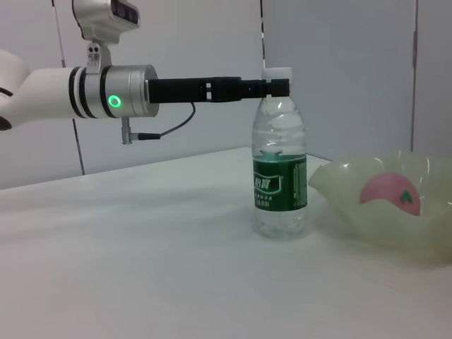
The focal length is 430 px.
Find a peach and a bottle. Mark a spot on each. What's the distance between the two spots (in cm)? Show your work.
Peach: pixel (390, 192), depth ≈ 46.9 cm
Bottle: pixel (281, 169), depth ≈ 44.1 cm
Offset in the image plane ≈ 12.4 cm
Depth offset = 46.9 - 44.1 = 2.8 cm
Distance = √(offset in the image plane² + depth offset²) = √(12.4² + 2.8²) = 12.7 cm
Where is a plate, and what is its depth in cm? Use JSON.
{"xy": [381, 211], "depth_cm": 39.7}
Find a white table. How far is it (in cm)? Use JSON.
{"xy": [141, 268], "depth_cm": 42.9}
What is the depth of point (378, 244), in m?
0.445
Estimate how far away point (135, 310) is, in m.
0.359
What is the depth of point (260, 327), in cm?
32.5
